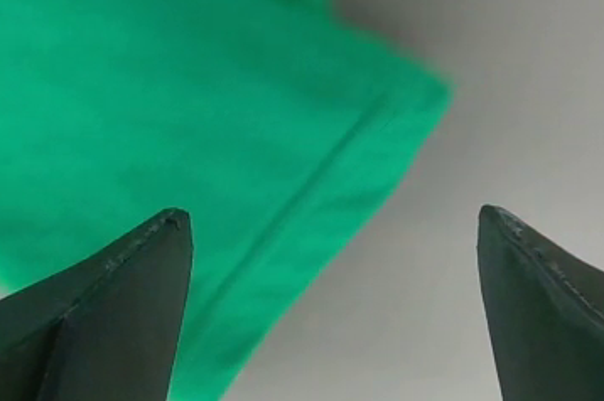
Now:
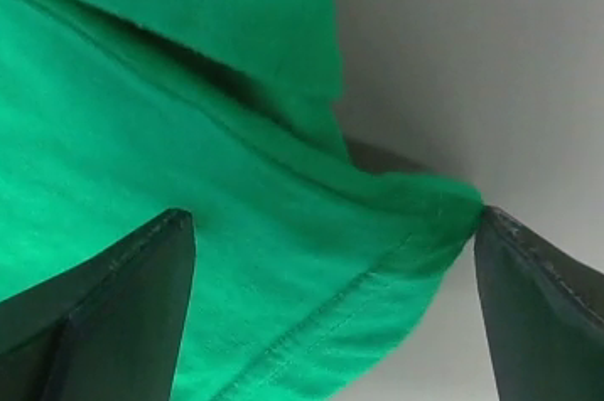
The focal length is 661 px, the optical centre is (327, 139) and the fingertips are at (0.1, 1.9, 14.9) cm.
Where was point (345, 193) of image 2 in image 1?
[332, 50]
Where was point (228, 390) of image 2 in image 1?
[234, 277]
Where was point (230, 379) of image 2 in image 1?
[235, 266]
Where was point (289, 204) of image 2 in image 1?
[287, 69]
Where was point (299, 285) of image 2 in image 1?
[295, 155]
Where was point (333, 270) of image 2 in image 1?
[323, 135]
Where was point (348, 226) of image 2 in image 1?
[335, 83]
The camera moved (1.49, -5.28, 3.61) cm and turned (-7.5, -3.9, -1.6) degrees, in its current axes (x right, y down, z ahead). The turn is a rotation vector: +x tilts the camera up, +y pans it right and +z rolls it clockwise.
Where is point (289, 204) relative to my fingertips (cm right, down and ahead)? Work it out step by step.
Same point in image 1: (287, 69)
Lens distortion: small
Corrected for the turn = (287, 69) rotated by (7.5, 3.9, 1.6) degrees = (335, -21)
Shift in y = -21 - 204 = -225 px
Pixels from centre = -21 - 139 = -160 px
Depth = (focal length * move down - pixels from centre * move ahead) / shift = (661 * (-5.28) - (-160) * 3.61) / (-225) = (-3490.08 - (-577.6)) / (-225) = -2912.48 / (-225) = 12.9 cm
Right of the camera = (x - centre x) * depth / focal length = (289 - 327) * 12.9 / 661 = -0.7 cm
Down from the camera = (y - centre y) * depth / focal length = (204 - 139) * 12.9 / 661 = 1.3 cm
From the fingertips = (right, down, depth) - fingertips = (-0.7, 1.3, 12.9) - (0.1, 1.9, 14.9) = (-0.8, -0.6, -2.0) cm
Between the fingers? no
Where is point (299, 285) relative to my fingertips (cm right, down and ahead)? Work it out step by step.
Same point in image 1: (295, 155)
Lens distortion: small
Corrected for the turn = (295, 155) rotated by (7.5, 3.9, 1.6) degrees = (341, 68)
Shift in y = 68 - 285 = -217 px
Pixels from centre = 68 - 139 = -71 px
Depth = (focal length * move down - pixels from centre * move ahead) / shift = (661 * (-5.28) - (-71) * 3.61) / (-217) = (-3490.08 - (-256.31)) / (-217) = -3233.77 / (-217) = 14.9 cm
Right of the camera = (x - centre x) * depth / focal length = (299 - 327) * 14.9 / 661 = -0.6 cm
Down from the camera = (y - centre y) * depth / focal length = (285 - 139) * 14.9 / 661 = 3.3 cm
From the fingertips = (right, down, depth) - fingertips = (-0.6, 3.3, 14.9) - (0.1, 1.9, 14.9) = (-0.7, 1.4, 0.0) cm
Between the fingers? yes
